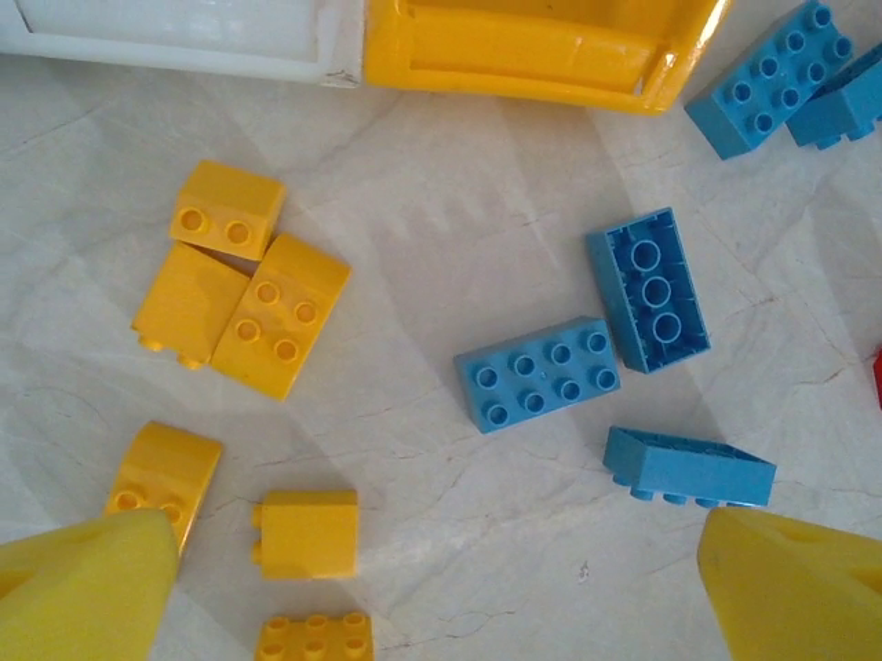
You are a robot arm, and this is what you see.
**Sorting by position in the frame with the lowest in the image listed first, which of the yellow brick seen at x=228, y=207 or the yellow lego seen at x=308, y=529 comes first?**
The yellow lego.

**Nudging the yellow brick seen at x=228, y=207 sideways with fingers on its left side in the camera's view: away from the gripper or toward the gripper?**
Toward the gripper.

